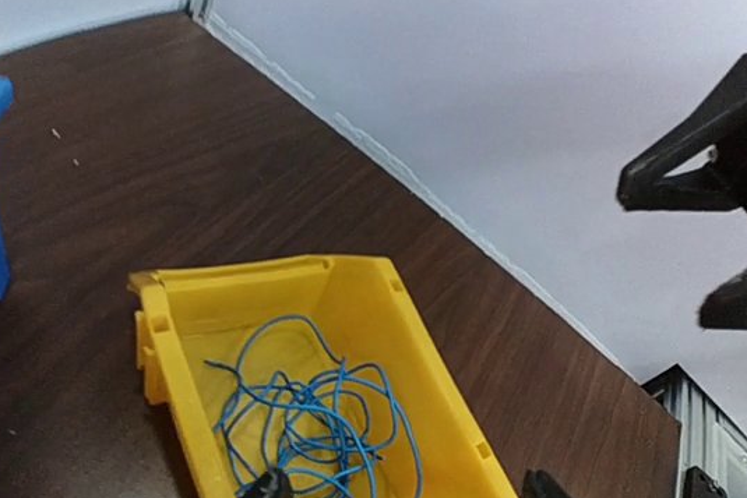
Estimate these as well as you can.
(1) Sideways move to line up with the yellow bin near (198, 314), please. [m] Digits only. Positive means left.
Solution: +0.107
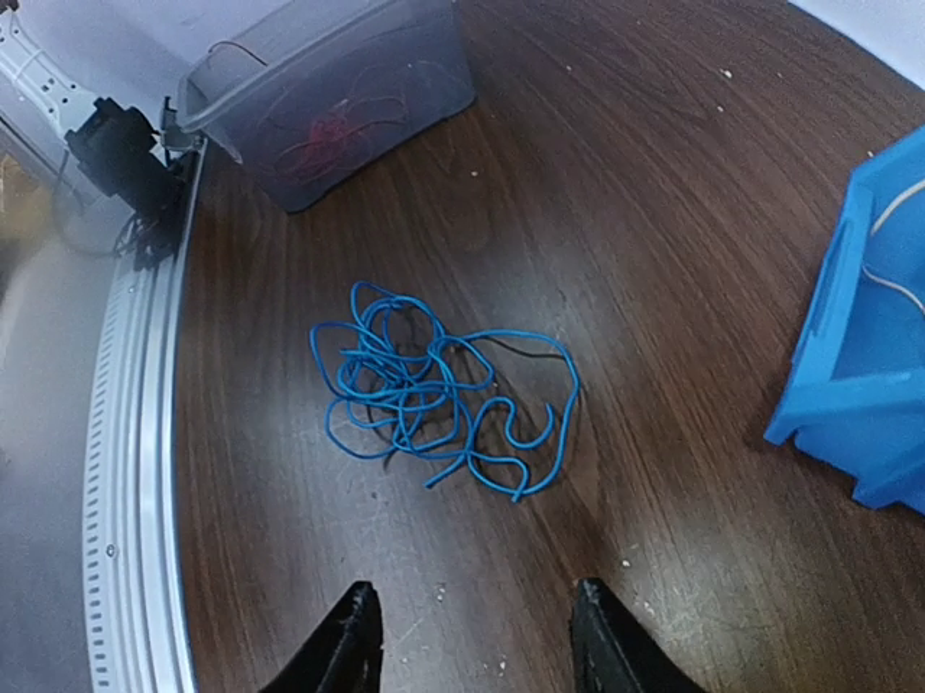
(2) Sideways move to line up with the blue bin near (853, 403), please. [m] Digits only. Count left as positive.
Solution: -0.126
